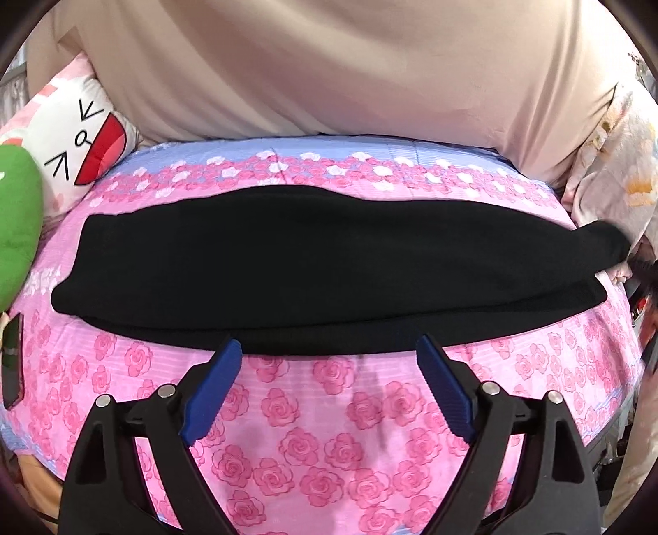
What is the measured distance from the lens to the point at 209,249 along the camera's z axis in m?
0.262

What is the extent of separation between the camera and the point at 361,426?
173 millimetres

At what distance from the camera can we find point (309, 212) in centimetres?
30.2

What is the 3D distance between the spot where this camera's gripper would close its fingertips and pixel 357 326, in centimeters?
10.3

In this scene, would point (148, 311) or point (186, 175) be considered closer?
point (148, 311)

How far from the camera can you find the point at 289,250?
0.279m

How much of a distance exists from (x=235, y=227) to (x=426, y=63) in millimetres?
425

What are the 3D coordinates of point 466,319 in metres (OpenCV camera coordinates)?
(0.149, 0.055, 0.239)

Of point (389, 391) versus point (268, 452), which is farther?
point (389, 391)

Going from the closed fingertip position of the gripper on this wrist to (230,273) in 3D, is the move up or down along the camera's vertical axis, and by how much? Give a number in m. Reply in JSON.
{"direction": "up", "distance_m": 0.029}

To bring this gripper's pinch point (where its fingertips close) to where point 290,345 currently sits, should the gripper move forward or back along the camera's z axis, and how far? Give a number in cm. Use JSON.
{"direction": "forward", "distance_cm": 8.0}

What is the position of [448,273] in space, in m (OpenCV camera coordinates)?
(0.142, 0.006, 0.276)

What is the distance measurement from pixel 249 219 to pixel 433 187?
1.075ft

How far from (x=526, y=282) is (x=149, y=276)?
47.1cm

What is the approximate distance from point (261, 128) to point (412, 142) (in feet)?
1.141

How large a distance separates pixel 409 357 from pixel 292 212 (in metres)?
0.211

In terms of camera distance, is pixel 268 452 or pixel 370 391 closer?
pixel 268 452

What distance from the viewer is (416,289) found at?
0.852 ft

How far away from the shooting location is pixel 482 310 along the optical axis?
24.7cm

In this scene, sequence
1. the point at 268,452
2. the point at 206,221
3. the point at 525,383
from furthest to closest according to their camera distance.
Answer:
the point at 206,221 > the point at 525,383 > the point at 268,452

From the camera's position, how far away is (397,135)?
506mm

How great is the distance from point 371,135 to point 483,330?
18.98 inches

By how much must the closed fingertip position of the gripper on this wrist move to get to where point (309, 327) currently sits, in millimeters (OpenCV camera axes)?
(-16, 18, 94)

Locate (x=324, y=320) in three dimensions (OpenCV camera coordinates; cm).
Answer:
(-0.3, 4.8, 22.8)

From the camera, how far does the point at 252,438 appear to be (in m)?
0.159

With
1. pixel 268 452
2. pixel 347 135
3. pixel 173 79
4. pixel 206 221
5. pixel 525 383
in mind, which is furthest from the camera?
pixel 347 135

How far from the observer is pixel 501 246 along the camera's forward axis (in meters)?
0.302
